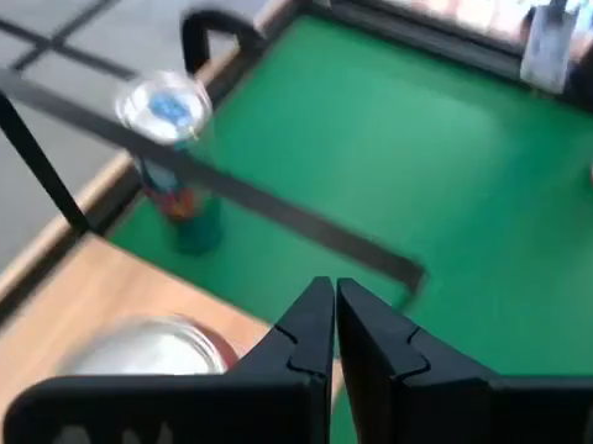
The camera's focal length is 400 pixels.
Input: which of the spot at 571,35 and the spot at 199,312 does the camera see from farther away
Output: I'd go with the spot at 571,35.
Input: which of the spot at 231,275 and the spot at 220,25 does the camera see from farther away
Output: I'd go with the spot at 220,25.
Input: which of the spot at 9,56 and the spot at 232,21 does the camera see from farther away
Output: I'd go with the spot at 9,56.
